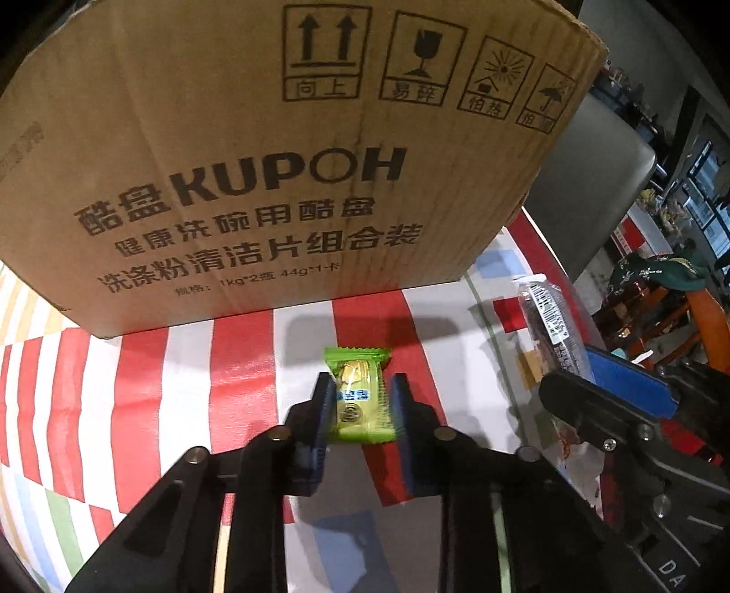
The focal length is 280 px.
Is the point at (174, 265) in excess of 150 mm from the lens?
Nope.
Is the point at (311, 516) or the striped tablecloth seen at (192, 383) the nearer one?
The point at (311, 516) is nearer.
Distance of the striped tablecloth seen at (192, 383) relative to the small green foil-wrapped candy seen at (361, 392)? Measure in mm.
Around 84 mm, point to point.
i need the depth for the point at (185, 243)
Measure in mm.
Close to 78 mm.
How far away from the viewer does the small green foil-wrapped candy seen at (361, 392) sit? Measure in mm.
I'd say 114 mm.
